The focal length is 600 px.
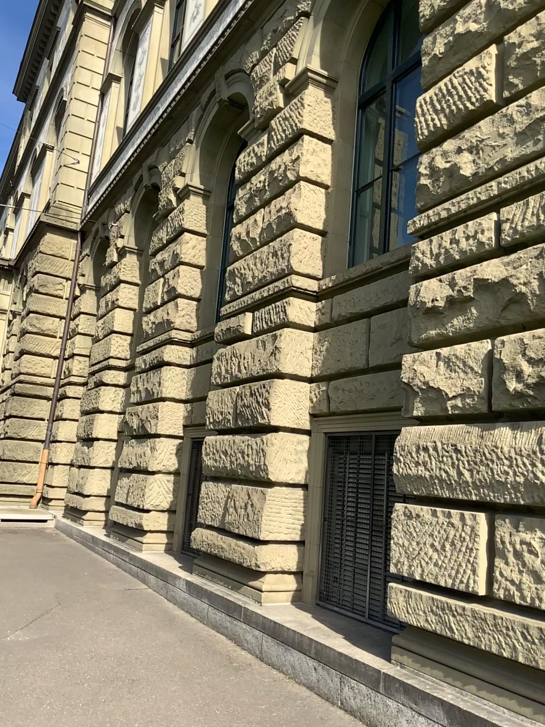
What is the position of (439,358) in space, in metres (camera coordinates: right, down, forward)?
(1.09, 0.01, 3.90)

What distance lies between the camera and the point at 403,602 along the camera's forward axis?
3783 mm

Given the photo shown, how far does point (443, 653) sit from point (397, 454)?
1.21 m

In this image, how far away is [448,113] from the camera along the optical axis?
4.32 meters

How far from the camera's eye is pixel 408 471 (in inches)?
155

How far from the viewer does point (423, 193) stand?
443cm

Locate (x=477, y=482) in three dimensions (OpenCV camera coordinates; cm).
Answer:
(118, 73, 346)

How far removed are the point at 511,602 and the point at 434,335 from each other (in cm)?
168

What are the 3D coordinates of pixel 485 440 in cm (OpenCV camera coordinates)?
(123, 48, 347)

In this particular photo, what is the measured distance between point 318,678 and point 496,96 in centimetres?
408

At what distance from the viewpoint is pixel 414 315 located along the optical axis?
4.23 meters

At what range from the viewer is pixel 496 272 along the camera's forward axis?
3.65m

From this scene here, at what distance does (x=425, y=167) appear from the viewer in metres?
4.43

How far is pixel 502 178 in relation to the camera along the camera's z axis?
12.3 feet

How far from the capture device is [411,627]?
12.2ft
